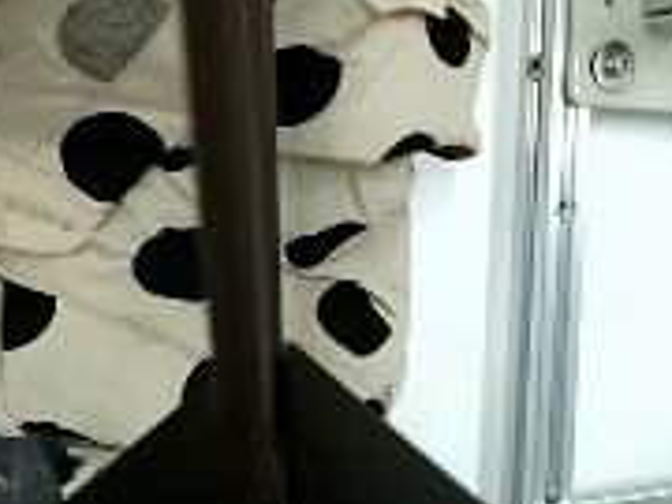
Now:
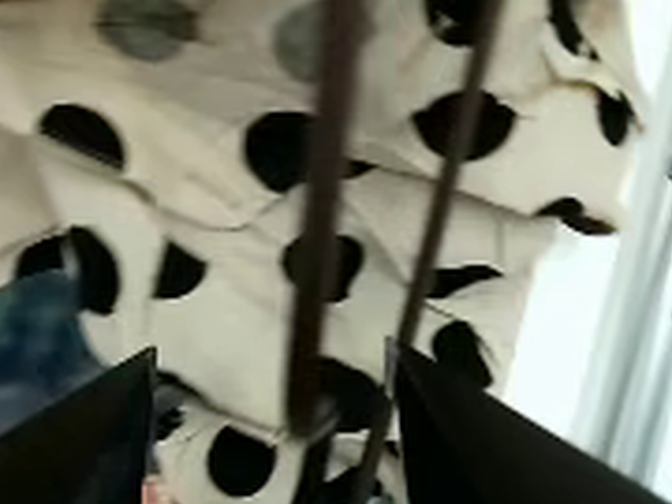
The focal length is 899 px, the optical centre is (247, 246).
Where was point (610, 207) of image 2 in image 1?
[464, 130]
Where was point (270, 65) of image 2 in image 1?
[64, 68]
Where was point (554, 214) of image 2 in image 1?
[410, 152]
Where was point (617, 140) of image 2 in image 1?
[462, 58]
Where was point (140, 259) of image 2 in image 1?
out of view
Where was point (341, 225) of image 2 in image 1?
[190, 218]
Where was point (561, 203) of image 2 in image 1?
[409, 140]
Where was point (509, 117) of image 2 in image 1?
[337, 66]
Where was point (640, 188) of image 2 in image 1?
[500, 96]
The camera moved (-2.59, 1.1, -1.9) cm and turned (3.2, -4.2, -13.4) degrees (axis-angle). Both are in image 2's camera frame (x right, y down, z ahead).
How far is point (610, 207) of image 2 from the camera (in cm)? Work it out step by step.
In image 1: (464, 130)
Lens distortion: small
With the camera's turn undone = (464, 130) rotated by (-3.2, 4.2, 13.4) degrees = (549, 240)
Shift in x = 549 - 610 = -61 px
Pixels from centre = 549 - 247 = 302 px
Depth = (focal length × move right - pixels from centre × move ahead) / shift = (899 × (-2.59) - 302 × (-1.9)) / (-61) = (-2328.41 - (-573.8)) / (-61) = -1754.61 / (-61) = 28.8 cm
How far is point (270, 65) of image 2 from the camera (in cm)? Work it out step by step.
In image 1: (64, 68)
Lens distortion: small
With the camera's turn undone = (64, 68) rotated by (-3.2, 4.2, 13.4) degrees = (172, 92)
Shift in x = 172 - 270 = -98 px
Pixels from centre = 172 - 247 = -75 px
Depth = (focal length × move right - pixels from centre × move ahead) / shift = (899 × (-2.59) - (-75) × (-1.9)) / (-98) = (-2328.41 - 142.5) / (-98) = -2470.91 / (-98) = 25.2 cm
